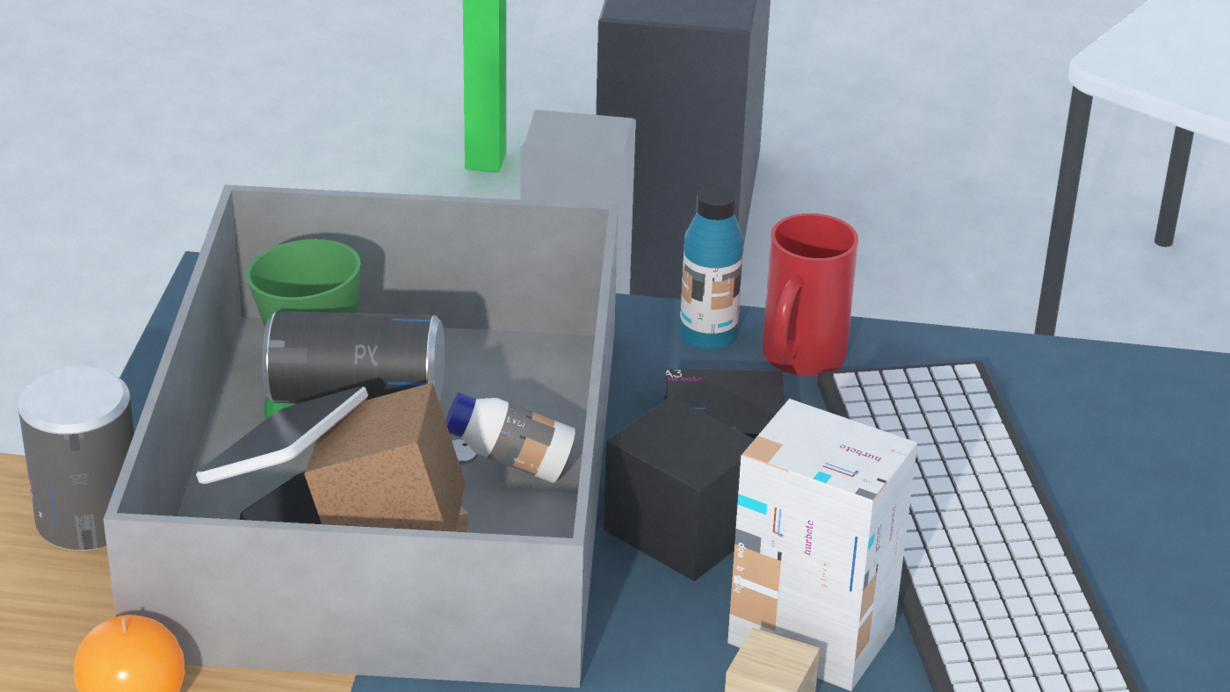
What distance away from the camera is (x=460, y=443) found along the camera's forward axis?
174.8 cm

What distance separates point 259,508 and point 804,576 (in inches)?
15.75

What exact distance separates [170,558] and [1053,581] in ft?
1.939

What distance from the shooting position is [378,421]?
1.578 meters

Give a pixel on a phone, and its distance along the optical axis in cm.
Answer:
(282, 436), 154.5 cm

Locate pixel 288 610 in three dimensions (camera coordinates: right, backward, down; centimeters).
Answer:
(-20.8, -152.6, 16.9)

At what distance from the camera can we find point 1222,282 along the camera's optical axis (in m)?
3.526

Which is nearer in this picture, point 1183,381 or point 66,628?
point 66,628

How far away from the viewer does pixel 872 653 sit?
1574 mm

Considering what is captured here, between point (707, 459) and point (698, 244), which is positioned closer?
point (707, 459)

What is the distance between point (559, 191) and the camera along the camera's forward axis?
3.018 meters

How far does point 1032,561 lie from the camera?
5.383 ft

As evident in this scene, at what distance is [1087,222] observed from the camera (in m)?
3.651

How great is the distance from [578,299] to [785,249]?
17.1 centimetres

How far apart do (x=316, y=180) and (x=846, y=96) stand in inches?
35.31

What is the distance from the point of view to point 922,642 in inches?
62.09

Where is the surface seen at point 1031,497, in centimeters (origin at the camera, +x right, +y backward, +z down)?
(29.6, -169.8, 10.8)

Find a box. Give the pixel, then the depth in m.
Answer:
(821,537), 1.499 m

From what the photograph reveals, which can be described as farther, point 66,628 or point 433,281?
point 433,281
